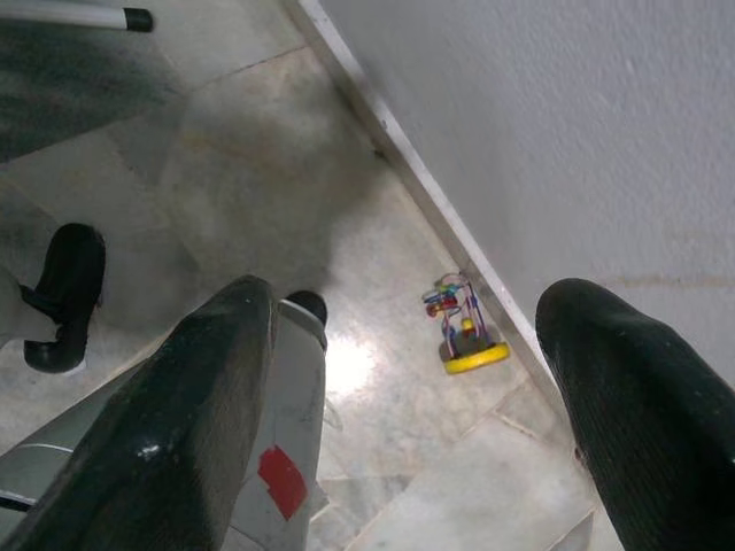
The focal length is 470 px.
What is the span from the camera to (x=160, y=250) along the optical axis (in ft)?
2.056

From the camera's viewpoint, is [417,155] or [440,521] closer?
[417,155]

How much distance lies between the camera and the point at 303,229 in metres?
0.638

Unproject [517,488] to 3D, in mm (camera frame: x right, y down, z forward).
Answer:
(214, 315, 658)

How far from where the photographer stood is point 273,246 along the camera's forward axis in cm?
63.6

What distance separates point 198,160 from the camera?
0.628 meters

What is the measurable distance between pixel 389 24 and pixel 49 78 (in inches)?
19.61

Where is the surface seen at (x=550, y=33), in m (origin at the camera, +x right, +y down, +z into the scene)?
(0.090, -0.114, 0.227)

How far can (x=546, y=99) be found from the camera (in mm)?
261

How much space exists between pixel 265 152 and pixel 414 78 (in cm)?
28.9

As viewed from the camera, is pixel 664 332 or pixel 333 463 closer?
pixel 664 332

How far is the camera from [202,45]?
629mm

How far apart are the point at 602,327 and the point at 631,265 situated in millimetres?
242

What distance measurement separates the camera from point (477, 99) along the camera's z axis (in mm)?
329

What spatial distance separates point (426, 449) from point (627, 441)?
624 millimetres

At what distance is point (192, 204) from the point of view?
62.8 cm

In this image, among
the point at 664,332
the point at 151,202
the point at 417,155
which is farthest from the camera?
the point at 151,202

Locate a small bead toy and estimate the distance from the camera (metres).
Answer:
[462,327], 0.632 metres
